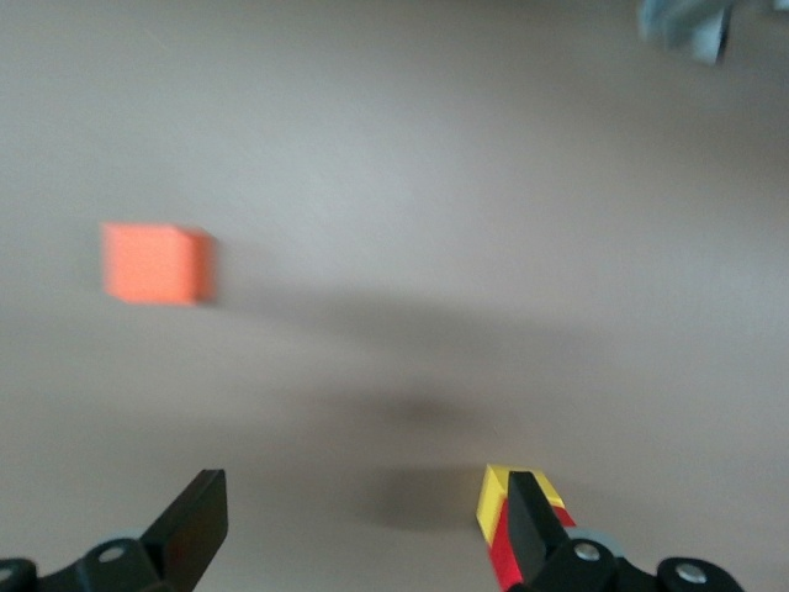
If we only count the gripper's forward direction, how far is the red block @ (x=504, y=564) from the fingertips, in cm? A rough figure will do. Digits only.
15
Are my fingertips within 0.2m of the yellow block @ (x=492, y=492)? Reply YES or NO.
NO
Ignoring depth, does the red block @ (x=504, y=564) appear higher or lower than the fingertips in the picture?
lower
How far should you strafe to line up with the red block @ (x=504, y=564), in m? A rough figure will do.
right 0.08
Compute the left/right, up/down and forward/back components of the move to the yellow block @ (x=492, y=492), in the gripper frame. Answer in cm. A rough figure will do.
right 9 / down 11 / forward 21
